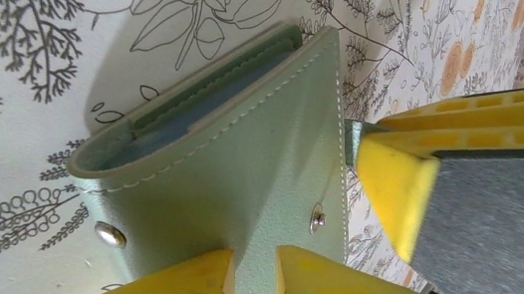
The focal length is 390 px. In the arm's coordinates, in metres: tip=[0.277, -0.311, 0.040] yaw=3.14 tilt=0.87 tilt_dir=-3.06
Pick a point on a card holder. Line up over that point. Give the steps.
Card holder: at (228, 162)
Going straight down, the gripper lands at: (238, 256)
Gap right in the image ≈ -0.002 m
Gap up in the image ≈ 0.027 m
Image right, in the arm's axes = (cos(yaw), sin(yaw)) = (cos(3.14), sin(3.14)) = (-1.000, 0.002)
Image up, in the arm's axes = (-sin(yaw), cos(yaw)) = (-0.002, -1.000)
Move = gap right × image right + gap up × image up = -0.002 × (-1.000, 0.002) + 0.027 × (-0.002, -1.000) = (0.002, -0.027) m
Target = tip + move = (0.277, -0.311) + (0.002, -0.027) = (0.279, -0.338) m
Length of the move = √(0.002² + (-0.027)²) = 0.027 m
Lined up before the move (within 0.02 m)? 0.027 ≥ 0.02, so no
